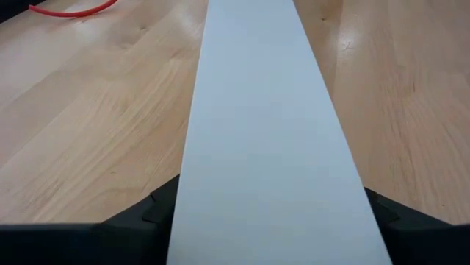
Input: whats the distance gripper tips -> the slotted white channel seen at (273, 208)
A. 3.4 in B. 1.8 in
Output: B. 1.8 in
